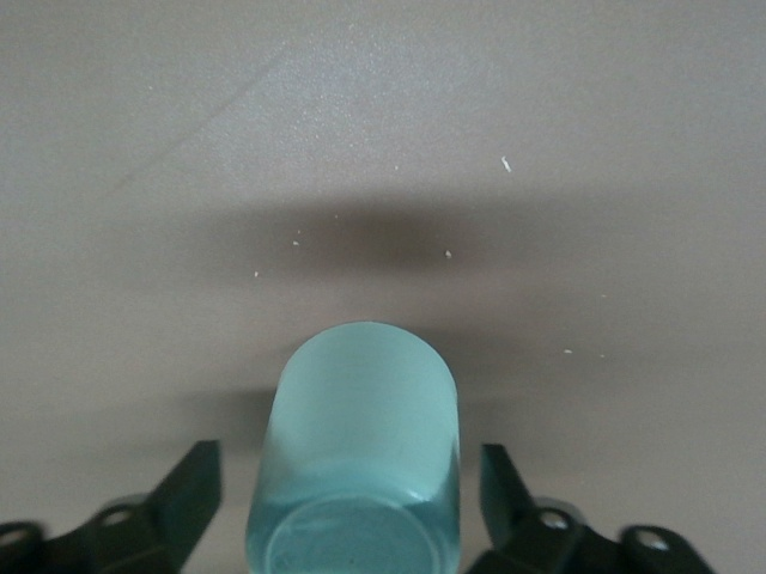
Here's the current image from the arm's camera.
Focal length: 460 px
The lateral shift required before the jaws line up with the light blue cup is 0.3 cm right.
